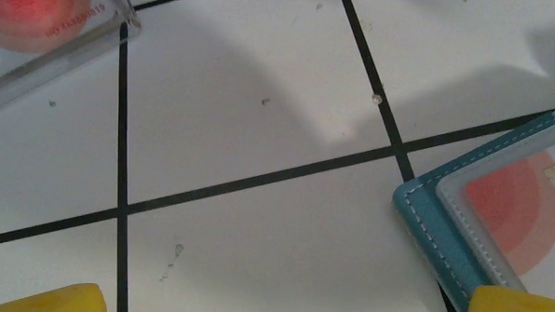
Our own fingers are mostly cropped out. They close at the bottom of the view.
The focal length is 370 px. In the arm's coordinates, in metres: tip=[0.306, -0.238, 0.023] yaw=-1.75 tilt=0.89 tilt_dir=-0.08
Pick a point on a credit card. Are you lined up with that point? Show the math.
Credit card: pixel (520, 214)
Where the gripper would land if it went straight down: (292, 308)
Error right in the picture ≈ 0.066 m
Error up in the picture ≈ 0.023 m
Picture right, in the arm's axes = (cos(yaw), sin(yaw)) = (cos(-1.75), sin(-1.75)) = (-0.178, -0.984)
Picture up, in the arm's axes = (-sin(yaw), cos(yaw)) = (0.984, -0.178)
Move = error right · picture right + error up · picture up = 0.066 · (-0.178, -0.984) + 0.023 · (0.984, -0.178) = (0.011, -0.069) m
New position = tip + move = (0.306, -0.238) + (0.011, -0.069) = (0.317, -0.307) m
Distance to move = √(0.011² + (-0.069)²) = 0.070 m
Lined up (within 0.02 m)? 0.070 ≥ 0.02, so no
